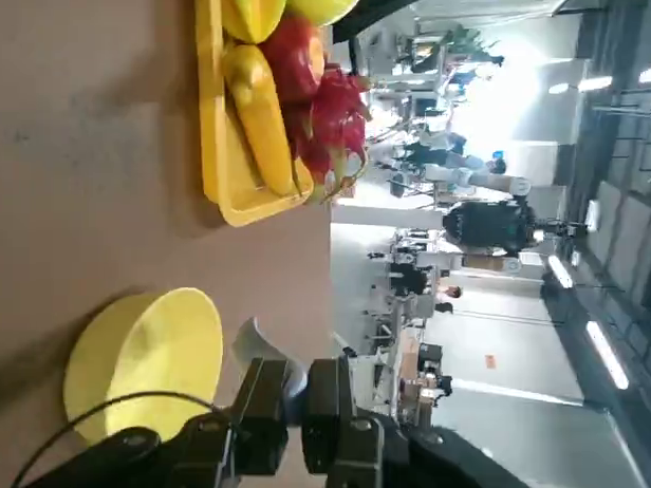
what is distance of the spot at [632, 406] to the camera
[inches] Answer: The depth of the spot at [632, 406] is 184.3 inches.
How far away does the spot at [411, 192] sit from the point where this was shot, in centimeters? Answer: The depth of the spot at [411, 192] is 533.1 centimeters.
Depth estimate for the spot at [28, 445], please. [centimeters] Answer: The spot at [28, 445] appears at a camera distance of 22.4 centimeters.
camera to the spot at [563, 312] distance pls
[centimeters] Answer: The spot at [563, 312] appears at a camera distance of 598.5 centimeters.
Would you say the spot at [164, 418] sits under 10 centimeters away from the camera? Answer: No.
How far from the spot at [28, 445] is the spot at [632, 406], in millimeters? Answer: A string stretched from the spot at [632, 406] to the spot at [28, 445] would measure 6081 millimeters.
